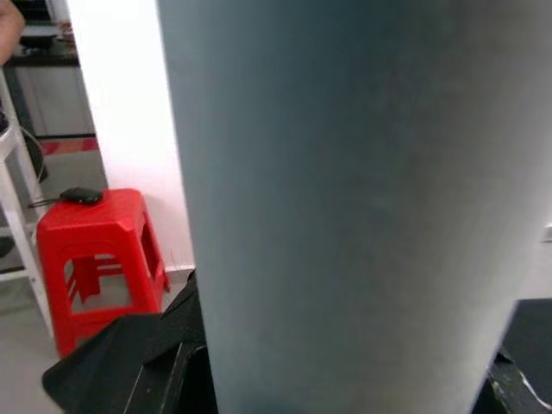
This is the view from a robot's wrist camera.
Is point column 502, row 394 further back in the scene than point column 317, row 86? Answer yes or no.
yes

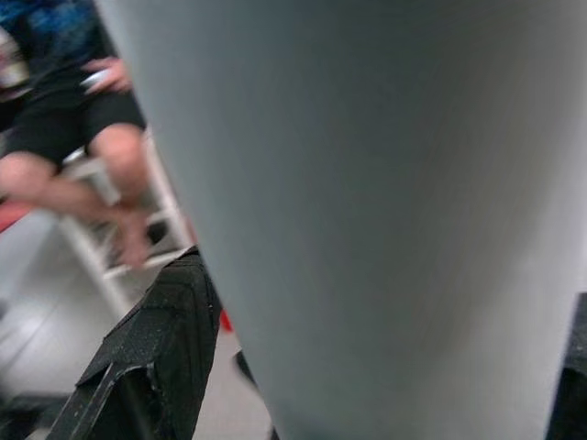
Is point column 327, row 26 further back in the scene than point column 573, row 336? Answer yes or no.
no

